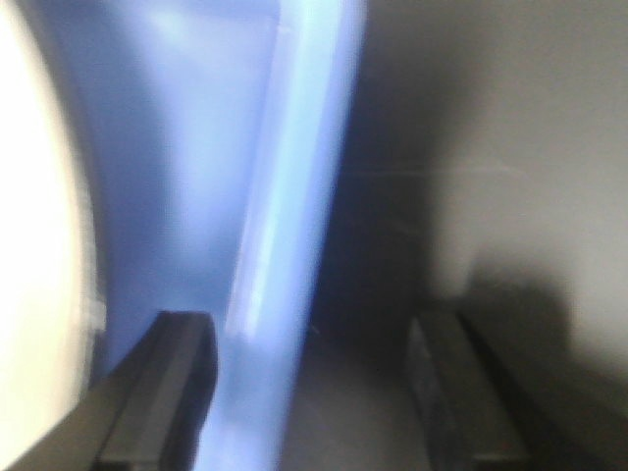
Prompt: How much distance separates the camera from point (451, 148) (meters)?
Response: 0.132

Prompt: Estimate the camera's range to point (299, 85). (Unit: meters)
Response: 0.139

Prompt: I'd like to know how much farther point (277, 418) is than point (471, 444) from where the camera is. (Unit: meters)
Response: 0.070

Prompt: Between point (451, 148) and point (471, 444), how far is it (meters)?
Response: 0.081

